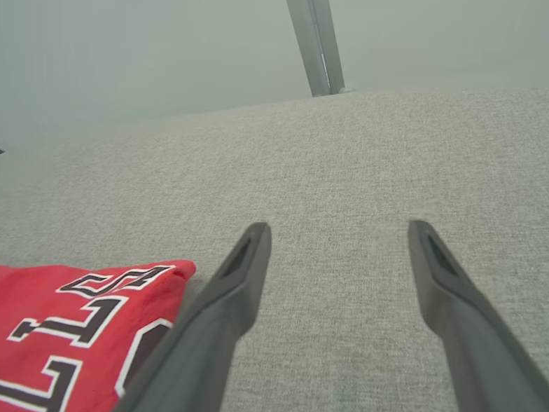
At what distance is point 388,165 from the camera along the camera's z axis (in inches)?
9.94

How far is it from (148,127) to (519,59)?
637 millimetres

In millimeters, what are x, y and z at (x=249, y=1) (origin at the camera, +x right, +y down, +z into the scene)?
(-44, -375, 638)

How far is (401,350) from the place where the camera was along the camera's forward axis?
0.510 feet

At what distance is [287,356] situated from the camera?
0.17 m

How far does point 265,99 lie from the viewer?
763mm

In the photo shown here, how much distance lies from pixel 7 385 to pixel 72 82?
868 millimetres

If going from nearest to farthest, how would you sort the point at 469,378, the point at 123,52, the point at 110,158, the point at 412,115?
the point at 469,378
the point at 412,115
the point at 110,158
the point at 123,52

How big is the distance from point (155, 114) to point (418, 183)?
777 millimetres

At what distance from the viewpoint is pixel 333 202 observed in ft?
0.79

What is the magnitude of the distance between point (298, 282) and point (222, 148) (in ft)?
0.64

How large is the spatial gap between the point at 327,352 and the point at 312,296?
33 millimetres

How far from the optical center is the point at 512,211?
18.7 cm

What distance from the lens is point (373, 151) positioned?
27.1 centimetres

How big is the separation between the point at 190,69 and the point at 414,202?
2.213 feet

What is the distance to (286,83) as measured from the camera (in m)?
0.73

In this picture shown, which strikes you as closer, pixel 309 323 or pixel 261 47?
pixel 309 323

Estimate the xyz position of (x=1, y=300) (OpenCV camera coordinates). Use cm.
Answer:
(-16.8, 5.9, 23.6)

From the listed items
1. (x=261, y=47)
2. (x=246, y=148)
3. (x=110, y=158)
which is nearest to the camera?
(x=246, y=148)

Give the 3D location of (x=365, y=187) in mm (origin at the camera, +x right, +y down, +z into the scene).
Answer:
(65, -13, 242)

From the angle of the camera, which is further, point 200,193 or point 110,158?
point 110,158

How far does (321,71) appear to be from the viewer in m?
0.70

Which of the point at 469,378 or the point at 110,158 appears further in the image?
the point at 110,158
